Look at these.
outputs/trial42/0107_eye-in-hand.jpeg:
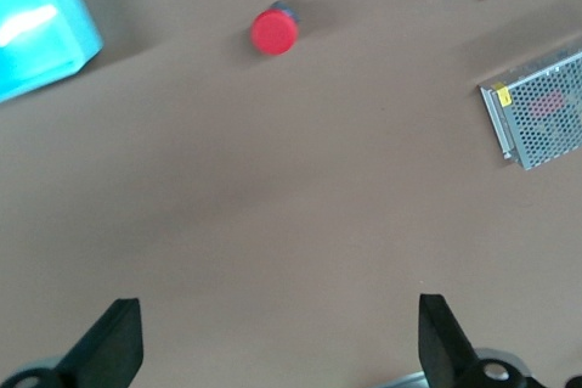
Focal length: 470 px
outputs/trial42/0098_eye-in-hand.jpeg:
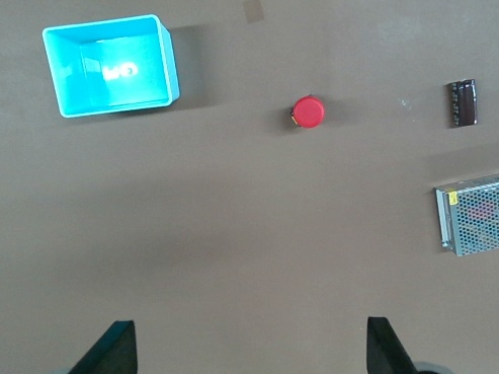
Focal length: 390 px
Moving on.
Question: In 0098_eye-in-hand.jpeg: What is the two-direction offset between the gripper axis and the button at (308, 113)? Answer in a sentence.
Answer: Shift 4.7 cm right and 11.6 cm up.

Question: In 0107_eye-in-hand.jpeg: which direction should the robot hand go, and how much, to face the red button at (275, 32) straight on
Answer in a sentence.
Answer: Adjust 2.2 cm left and 12.4 cm up.

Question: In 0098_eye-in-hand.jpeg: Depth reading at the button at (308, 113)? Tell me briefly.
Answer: Depth: 48.9 cm.

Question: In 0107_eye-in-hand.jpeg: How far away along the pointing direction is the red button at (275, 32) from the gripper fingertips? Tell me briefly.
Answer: Close to 25.7 cm.

